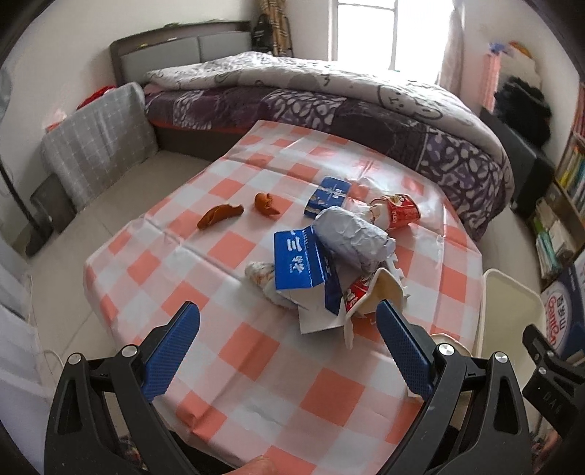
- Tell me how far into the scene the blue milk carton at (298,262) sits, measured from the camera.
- 28 cm.
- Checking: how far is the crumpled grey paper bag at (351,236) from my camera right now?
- 27 cm.
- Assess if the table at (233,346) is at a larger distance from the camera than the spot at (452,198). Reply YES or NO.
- NO.
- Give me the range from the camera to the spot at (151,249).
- 35 cm.
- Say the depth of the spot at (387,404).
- 20 cm.
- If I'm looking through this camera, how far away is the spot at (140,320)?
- 27 cm.
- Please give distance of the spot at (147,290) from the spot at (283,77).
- 82 cm.
